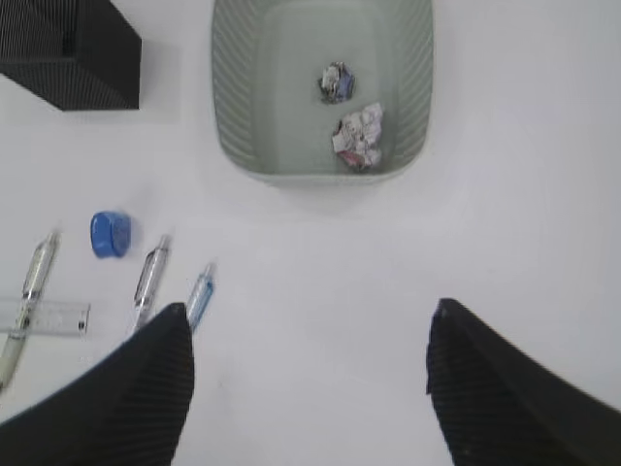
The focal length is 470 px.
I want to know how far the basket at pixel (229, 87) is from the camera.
375 millimeters.
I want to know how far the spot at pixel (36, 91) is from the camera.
392 millimeters.
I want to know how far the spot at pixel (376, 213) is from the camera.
412 millimeters.
